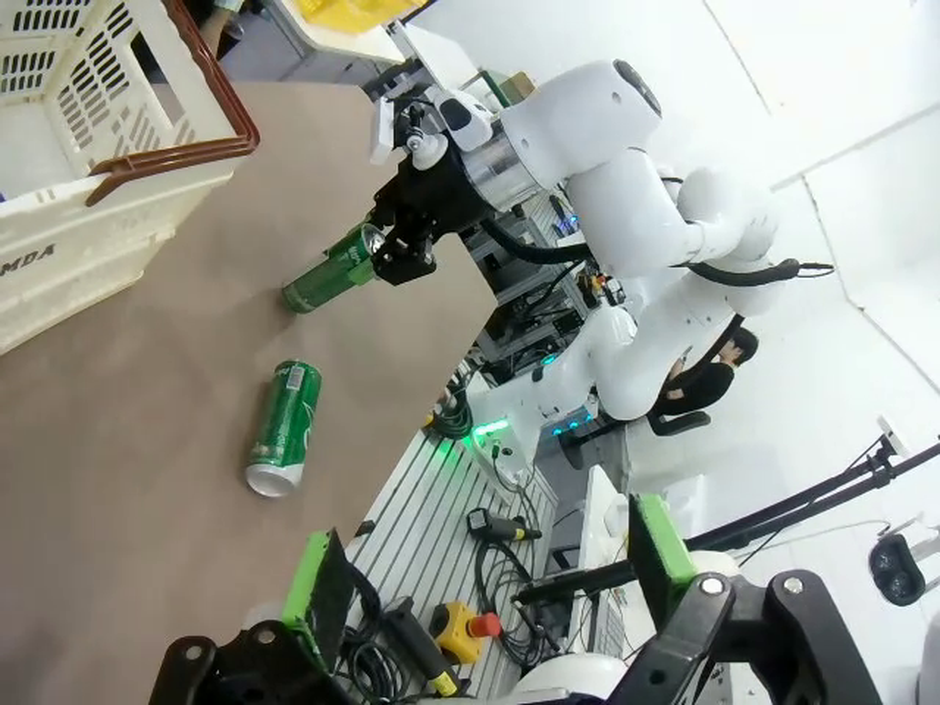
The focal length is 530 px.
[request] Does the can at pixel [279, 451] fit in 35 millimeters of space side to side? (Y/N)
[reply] N
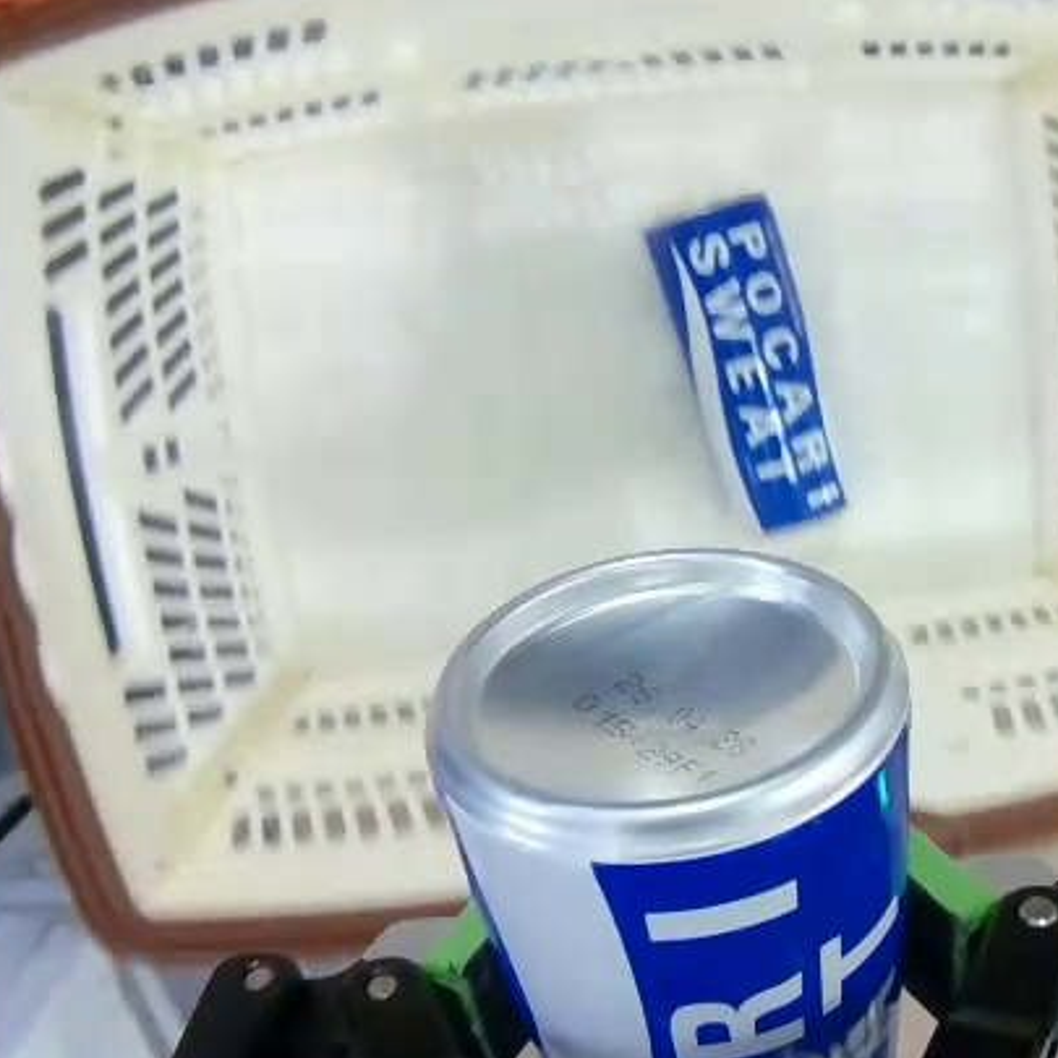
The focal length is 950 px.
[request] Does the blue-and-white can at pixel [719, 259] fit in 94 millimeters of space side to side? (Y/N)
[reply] Y
